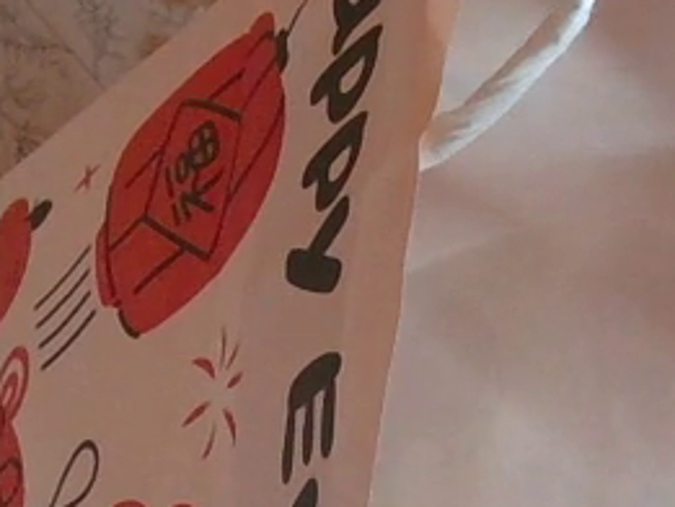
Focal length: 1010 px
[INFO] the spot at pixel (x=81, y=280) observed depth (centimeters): 19.9
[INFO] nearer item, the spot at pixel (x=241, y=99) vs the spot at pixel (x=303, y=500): spot at pixel (x=303, y=500)
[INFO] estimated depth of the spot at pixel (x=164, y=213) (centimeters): 17.9
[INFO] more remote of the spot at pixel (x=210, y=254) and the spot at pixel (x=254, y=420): spot at pixel (x=210, y=254)
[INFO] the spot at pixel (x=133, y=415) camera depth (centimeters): 16.6
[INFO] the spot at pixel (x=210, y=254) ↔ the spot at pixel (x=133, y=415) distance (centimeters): 3.0
